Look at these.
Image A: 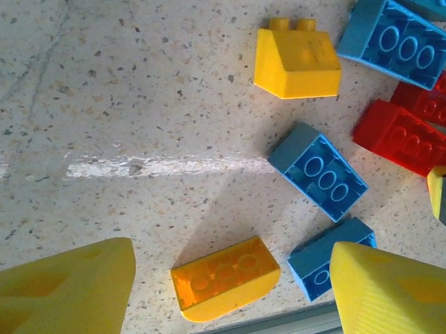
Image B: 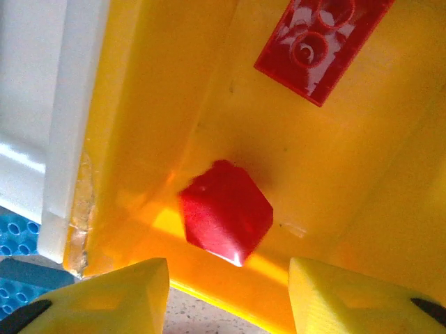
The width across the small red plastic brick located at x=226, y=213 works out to 41 millimetres.
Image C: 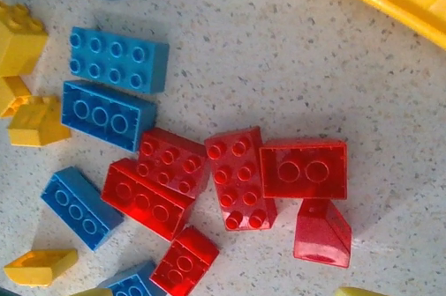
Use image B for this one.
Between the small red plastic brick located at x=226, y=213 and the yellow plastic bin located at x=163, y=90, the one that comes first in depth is the yellow plastic bin.
